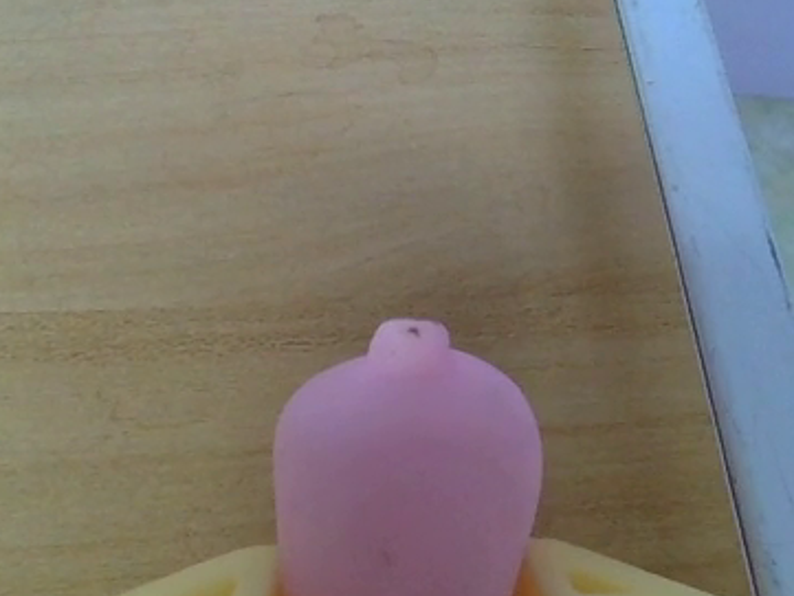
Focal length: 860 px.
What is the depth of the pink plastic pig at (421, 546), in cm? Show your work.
True size ~ 2.4 cm
Edges: (278, 546), (526, 546)
Size in the image = 526 - 278 = 248 px
Distance from the camera = focal length * true size / size in the image = 860 * 2.4 / 248 = 8.3 cm
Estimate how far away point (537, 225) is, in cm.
13.4
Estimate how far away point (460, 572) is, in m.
0.077
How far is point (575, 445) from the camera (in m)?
0.118
